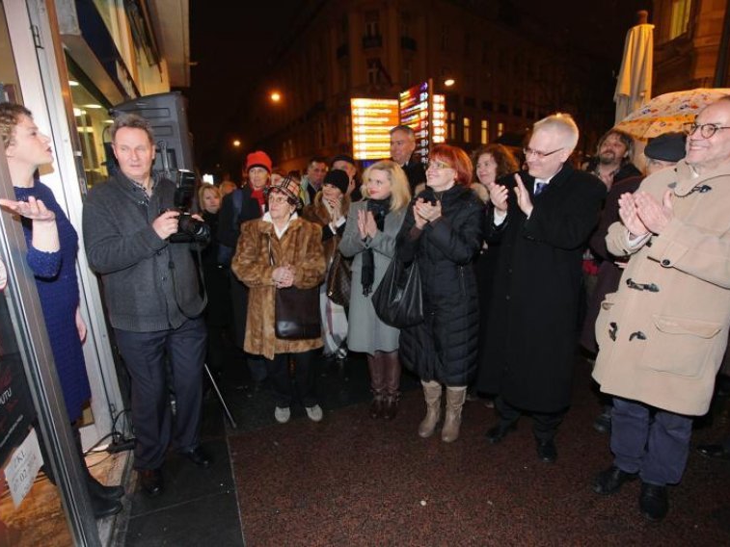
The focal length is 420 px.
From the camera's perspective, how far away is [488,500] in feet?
8.44

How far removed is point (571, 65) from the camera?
80.0ft

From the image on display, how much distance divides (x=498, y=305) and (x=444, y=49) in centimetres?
3353

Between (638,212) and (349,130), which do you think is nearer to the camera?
(638,212)

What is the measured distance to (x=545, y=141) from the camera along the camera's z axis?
8.31ft

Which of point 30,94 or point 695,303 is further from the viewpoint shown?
point 30,94

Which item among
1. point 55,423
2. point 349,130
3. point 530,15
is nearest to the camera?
point 55,423

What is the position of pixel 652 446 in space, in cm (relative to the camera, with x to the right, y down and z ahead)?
(168, 101, 246)

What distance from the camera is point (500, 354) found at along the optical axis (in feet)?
9.79

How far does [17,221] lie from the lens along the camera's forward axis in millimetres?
1725

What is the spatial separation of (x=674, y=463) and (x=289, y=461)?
239 cm

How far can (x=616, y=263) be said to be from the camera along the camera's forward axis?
262cm

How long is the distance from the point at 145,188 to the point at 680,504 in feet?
12.3

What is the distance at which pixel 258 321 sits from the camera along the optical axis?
3329mm

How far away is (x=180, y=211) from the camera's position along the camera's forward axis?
2.43 m

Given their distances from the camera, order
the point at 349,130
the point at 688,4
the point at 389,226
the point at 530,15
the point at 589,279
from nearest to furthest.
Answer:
1. the point at 389,226
2. the point at 589,279
3. the point at 688,4
4. the point at 349,130
5. the point at 530,15

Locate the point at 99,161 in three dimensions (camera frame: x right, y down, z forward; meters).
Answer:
(-3.43, -1.45, 5.31)

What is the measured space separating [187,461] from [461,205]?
272 cm

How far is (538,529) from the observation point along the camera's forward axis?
7.69 ft

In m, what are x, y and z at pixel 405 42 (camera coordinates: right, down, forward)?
(2.82, -16.19, 29.18)

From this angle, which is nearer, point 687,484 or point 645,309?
point 645,309

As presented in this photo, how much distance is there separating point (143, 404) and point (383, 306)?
1709 mm

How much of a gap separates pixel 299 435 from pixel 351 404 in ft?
2.04
